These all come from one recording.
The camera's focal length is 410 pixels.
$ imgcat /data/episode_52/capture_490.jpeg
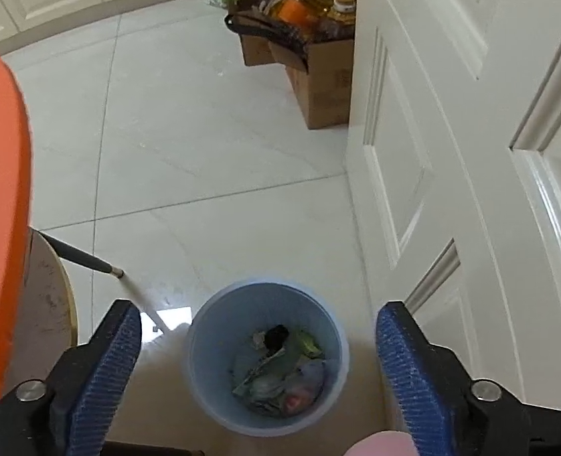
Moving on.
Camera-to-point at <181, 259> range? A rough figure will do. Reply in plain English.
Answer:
Along the camera's viewing axis, the point at <181, 259> is 39in out.
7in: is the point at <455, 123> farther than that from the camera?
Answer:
Yes
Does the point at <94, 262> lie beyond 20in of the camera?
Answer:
Yes
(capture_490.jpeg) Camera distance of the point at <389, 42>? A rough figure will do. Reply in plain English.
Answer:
The z-distance from the camera to the point at <389, 42> is 19in.
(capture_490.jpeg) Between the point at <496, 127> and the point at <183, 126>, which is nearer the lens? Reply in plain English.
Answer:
Measured from the camera, the closer of the point at <183, 126> and the point at <496, 127> is the point at <496, 127>.
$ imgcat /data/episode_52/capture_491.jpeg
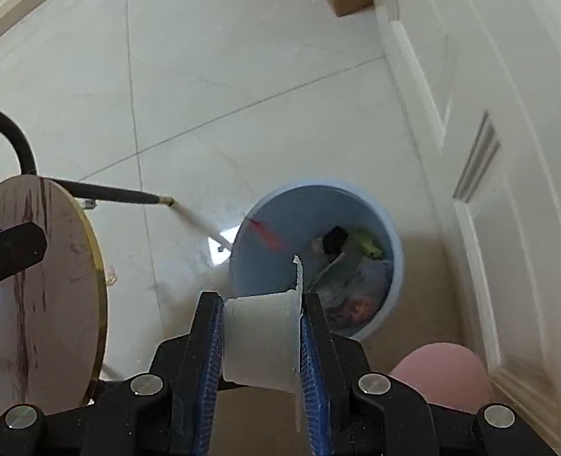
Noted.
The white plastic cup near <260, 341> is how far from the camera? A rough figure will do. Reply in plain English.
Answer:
The white plastic cup near <260, 341> is at a depth of 5in.
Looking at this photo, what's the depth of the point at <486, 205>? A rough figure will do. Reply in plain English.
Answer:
The distance between the lens and the point at <486, 205> is 16in.
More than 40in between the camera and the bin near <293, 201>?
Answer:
No
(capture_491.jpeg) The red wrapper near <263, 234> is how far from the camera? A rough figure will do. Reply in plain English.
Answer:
From the lens, the red wrapper near <263, 234> is about 26in away.
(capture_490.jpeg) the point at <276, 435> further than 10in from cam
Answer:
Yes
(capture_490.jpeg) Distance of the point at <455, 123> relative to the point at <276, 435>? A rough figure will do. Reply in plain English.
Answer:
The segment joining the point at <276, 435> and the point at <455, 123> has a length of 19in.
